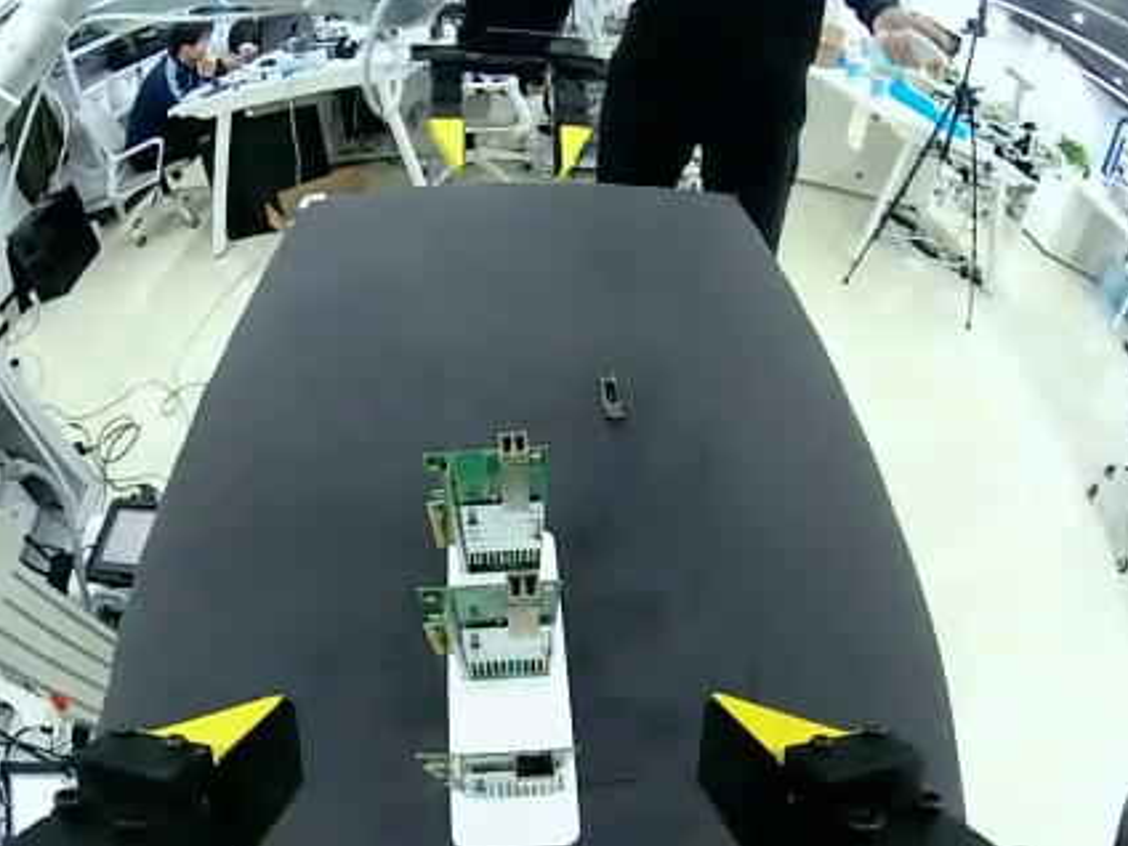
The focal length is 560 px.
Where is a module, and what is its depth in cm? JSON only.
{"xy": [488, 498], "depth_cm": 31.8}
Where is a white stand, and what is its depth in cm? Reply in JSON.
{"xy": [512, 714], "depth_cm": 35.3}
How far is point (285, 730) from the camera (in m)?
0.09
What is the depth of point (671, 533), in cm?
42.6
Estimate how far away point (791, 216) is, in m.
2.23
